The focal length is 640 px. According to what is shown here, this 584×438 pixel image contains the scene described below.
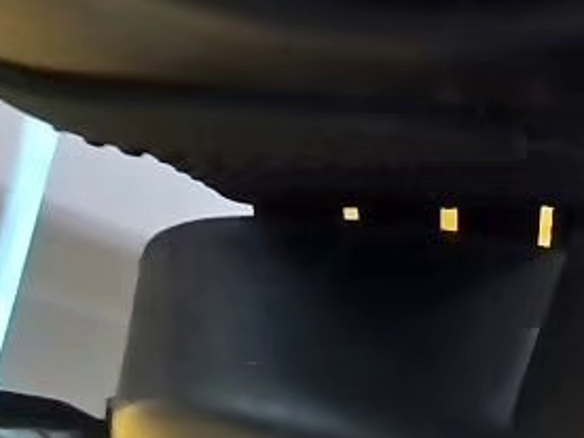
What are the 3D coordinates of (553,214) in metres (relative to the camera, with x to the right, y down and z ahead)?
(0.039, -0.001, 0.094)

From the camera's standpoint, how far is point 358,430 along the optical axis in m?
0.10

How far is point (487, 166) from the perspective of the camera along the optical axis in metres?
0.08

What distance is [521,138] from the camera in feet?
0.22

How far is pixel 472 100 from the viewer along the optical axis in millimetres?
64

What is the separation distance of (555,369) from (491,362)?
2.5cm

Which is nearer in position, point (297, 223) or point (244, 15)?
point (244, 15)

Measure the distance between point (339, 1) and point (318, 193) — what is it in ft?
0.15

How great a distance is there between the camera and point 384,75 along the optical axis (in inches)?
2.51

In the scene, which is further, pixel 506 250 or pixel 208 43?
pixel 506 250

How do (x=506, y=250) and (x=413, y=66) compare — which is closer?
(x=413, y=66)

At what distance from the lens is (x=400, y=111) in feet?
0.22

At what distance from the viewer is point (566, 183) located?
0.08 meters

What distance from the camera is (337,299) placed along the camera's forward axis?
0.381ft

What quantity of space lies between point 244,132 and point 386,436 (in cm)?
5.4

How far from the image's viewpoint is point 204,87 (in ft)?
0.24

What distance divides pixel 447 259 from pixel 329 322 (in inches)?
0.95

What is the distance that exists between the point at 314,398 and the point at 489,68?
0.218 ft

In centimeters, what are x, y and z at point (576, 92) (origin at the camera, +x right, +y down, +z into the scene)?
(2.7, -1.3, 6.0)

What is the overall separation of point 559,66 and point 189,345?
0.08m

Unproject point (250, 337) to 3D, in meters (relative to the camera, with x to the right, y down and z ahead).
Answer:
(-0.007, 0.021, 0.115)
